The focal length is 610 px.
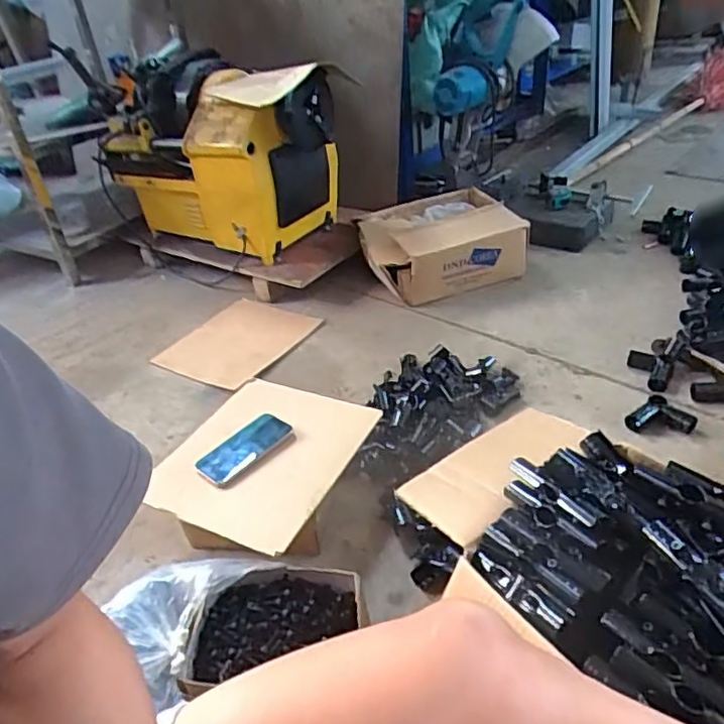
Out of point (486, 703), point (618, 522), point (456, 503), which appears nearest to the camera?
point (486, 703)

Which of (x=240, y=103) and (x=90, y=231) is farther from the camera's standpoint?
(x=90, y=231)

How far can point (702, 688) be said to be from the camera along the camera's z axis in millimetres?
544

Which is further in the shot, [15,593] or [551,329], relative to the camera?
[551,329]

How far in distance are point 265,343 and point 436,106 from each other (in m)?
0.903

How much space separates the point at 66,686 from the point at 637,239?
1.605m

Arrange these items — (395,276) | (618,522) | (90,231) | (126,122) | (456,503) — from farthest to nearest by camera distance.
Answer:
(90,231) → (126,122) → (395,276) → (456,503) → (618,522)

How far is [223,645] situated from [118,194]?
1464 millimetres

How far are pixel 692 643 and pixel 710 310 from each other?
2.709ft

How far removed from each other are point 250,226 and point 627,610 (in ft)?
3.954

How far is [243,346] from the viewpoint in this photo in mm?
1368

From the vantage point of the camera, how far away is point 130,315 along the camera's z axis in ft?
5.309

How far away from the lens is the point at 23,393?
0.926 feet

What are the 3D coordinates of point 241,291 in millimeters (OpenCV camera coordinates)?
(-316, -184, 1599)

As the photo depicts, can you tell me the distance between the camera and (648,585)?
0.610m

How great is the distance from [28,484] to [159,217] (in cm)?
155.6

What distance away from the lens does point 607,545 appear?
2.107 feet

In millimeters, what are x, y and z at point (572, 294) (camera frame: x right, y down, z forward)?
(503, -160, 1457)

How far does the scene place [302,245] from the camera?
1636 millimetres

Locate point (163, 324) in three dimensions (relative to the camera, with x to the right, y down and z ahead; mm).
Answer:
(-502, -96, 1543)

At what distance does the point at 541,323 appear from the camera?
1.343 m

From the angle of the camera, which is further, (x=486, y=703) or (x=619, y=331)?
(x=619, y=331)

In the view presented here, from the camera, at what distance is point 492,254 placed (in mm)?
1407
